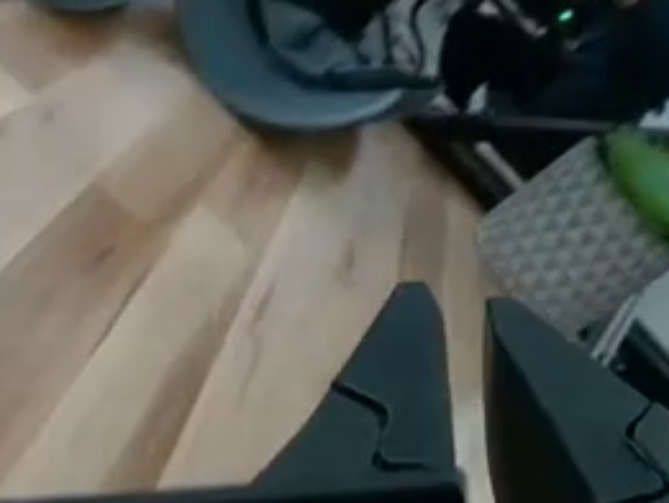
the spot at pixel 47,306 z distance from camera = 32.0 centimetres
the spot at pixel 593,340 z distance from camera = 75.6 centimetres
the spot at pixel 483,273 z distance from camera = 70.3 centimetres
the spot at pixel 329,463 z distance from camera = 6.6 centimetres
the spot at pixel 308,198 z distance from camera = 53.5 centimetres
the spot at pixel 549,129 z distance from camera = 75.5 centimetres
